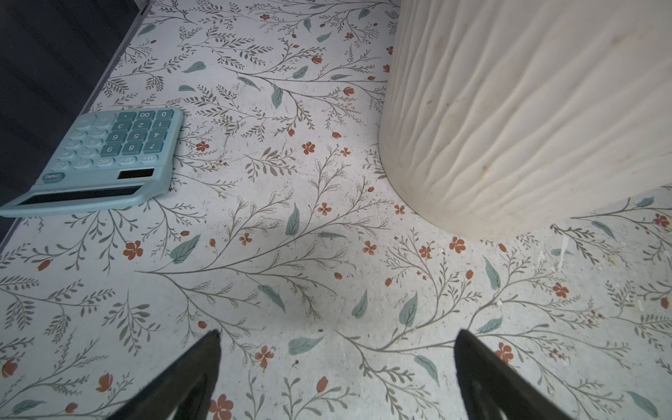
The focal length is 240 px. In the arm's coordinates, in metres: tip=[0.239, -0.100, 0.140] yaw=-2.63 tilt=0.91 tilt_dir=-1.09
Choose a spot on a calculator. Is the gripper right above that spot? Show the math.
Calculator: at (108, 168)
Going straight down, the gripper lands at: (329, 339)
Error right in the picture ≈ -0.227 m
Error up in the picture ≈ 0.149 m
Picture right, in the arm's axes = (cos(yaw), sin(yaw)) = (cos(-2.63), sin(-2.63)) = (-0.872, -0.490)
Picture up, in the arm's axes = (-sin(yaw), cos(yaw)) = (0.490, -0.872)
Move = error right * picture right + error up * picture up = -0.227 * (-0.872, -0.490) + 0.149 * (0.490, -0.872) = (0.271, -0.019) m
Target = tip + move = (0.239, -0.100) + (0.271, -0.019) = (0.510, -0.119) m
Length of the move = sqrt(0.271^2 + (-0.019)^2) = 0.272 m
Lined up (within 0.02 m)? 0.272 >= 0.02, so no
